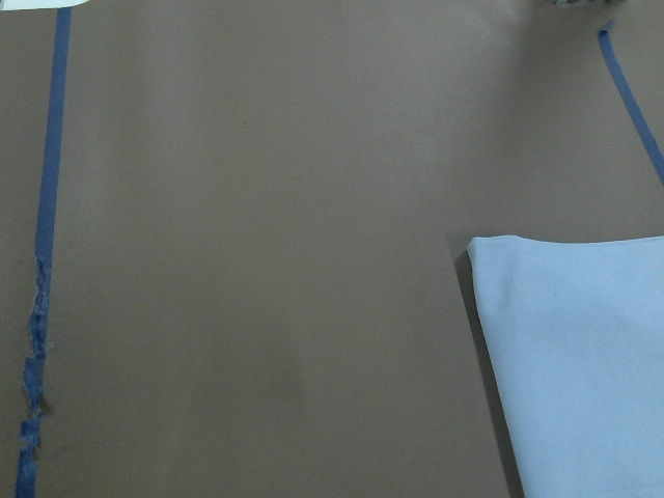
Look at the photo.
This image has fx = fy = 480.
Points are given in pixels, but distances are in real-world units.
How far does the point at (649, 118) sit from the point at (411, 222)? 7.9 in
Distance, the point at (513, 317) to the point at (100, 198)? 10.1 in
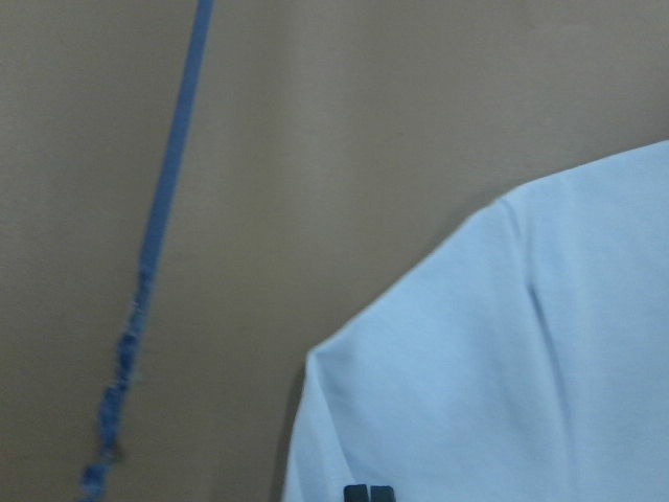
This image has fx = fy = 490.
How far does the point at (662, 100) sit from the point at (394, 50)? 6.2 in
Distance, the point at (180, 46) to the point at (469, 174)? 7.3 in
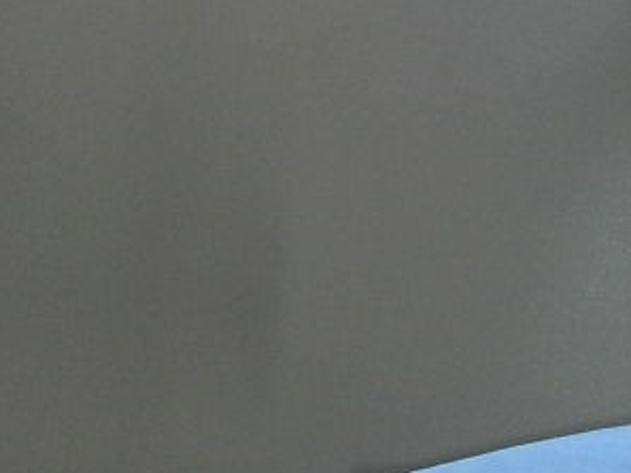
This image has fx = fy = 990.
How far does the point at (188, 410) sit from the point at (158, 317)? 1.2 in
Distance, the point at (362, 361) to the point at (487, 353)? 1.6 in
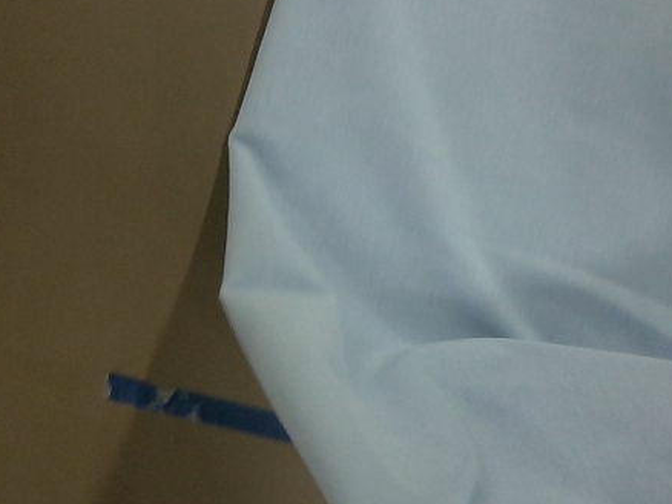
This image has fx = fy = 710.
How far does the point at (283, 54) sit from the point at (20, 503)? 7.6 in
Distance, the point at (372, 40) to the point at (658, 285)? 6.0 in
